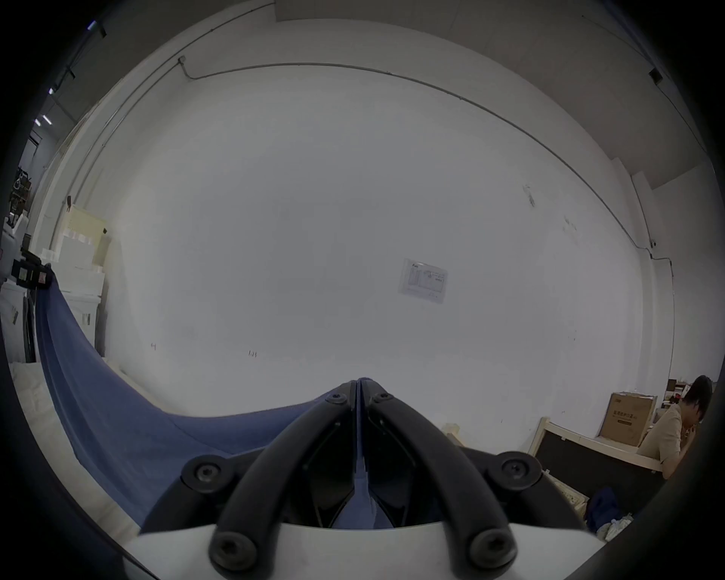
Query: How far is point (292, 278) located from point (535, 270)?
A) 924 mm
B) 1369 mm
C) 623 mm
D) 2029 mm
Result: B)
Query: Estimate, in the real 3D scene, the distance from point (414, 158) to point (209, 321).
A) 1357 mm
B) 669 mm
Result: A)
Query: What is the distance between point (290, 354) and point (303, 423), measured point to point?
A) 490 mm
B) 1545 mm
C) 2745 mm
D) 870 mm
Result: D)
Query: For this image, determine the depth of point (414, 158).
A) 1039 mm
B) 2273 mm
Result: A)
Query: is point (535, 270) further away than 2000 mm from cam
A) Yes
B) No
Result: B)
